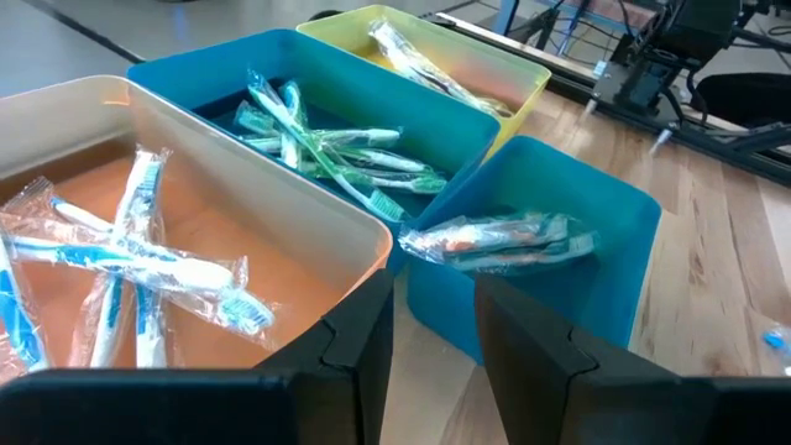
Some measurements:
The horizontal offset in the image from the tool tip to the toothbrush at (380,204) is 25 millimeters left.
In the photo, the small blue bin at (532,178) is found to the right of the gripper.
Only counting the approach direction, the small blue bin at (532,178) is forward of the fingertip plane by 246 millimeters.
